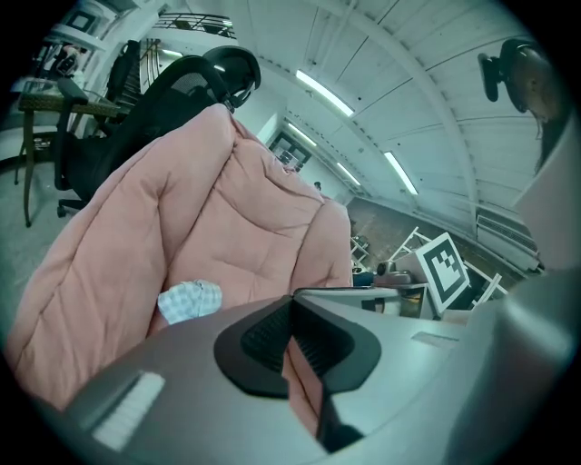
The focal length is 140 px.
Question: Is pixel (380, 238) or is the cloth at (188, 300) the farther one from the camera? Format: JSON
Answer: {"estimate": "pixel (380, 238)"}

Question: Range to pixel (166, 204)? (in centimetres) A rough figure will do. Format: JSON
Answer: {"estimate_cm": 21}

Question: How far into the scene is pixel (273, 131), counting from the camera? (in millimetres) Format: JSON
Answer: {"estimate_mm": 4615}

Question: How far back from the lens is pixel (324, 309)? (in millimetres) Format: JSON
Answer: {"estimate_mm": 84}

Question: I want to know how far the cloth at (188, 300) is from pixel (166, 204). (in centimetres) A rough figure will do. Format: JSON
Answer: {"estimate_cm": 19}

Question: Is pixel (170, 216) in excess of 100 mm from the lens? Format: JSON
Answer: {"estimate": true}

